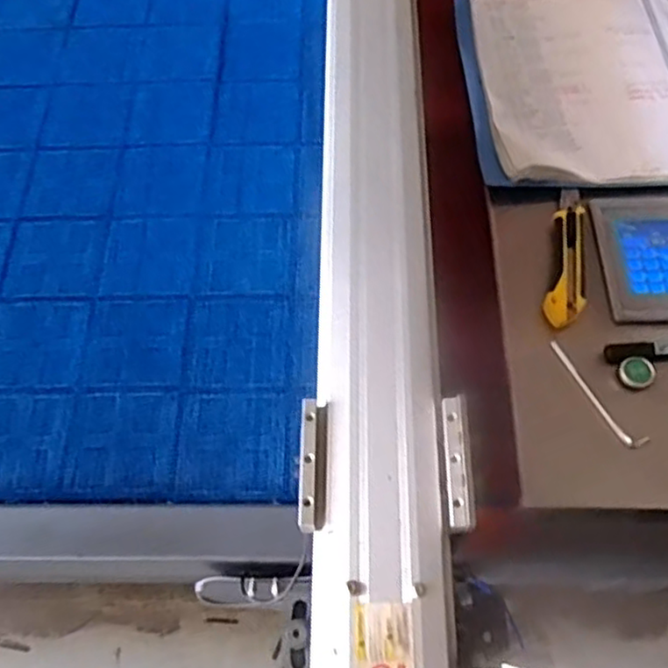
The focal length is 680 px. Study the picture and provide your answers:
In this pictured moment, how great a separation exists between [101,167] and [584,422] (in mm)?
579

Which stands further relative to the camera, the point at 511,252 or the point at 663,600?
the point at 663,600

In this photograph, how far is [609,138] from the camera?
28.56 inches

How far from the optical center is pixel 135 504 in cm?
59.2

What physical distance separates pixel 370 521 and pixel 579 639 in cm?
89.5

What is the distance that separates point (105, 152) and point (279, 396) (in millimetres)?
371

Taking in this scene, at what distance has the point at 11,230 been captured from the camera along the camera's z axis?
0.74m

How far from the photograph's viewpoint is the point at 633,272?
0.66 m

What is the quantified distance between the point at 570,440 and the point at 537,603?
0.69 m

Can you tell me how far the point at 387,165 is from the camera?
580 mm

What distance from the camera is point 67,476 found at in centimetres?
60.4

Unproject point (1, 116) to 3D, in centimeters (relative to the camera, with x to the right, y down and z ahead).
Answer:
(-40.1, -26.2, 81.9)

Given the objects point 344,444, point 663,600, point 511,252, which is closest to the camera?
point 344,444

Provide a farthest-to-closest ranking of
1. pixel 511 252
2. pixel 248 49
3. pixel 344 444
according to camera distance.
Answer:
pixel 248 49
pixel 511 252
pixel 344 444

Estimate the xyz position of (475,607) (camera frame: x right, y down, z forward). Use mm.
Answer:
(104, 200, 497)

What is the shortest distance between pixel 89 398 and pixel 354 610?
1.126 ft

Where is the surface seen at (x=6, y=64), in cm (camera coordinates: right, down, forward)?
(-40.9, -33.7, 85.0)

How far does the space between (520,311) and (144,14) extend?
61.4 centimetres

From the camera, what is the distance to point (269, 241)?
2.328 feet

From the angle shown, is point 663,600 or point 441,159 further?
point 663,600

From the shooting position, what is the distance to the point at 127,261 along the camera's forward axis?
2.324 feet

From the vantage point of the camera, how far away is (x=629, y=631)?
1.16 m
